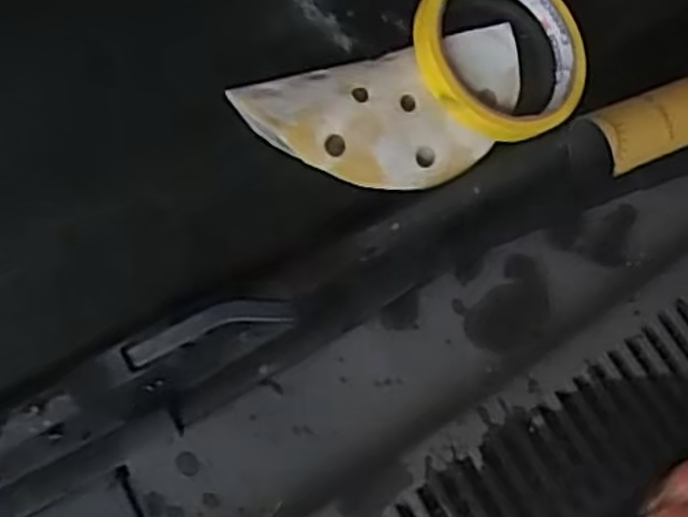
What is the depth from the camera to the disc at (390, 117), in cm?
41.0
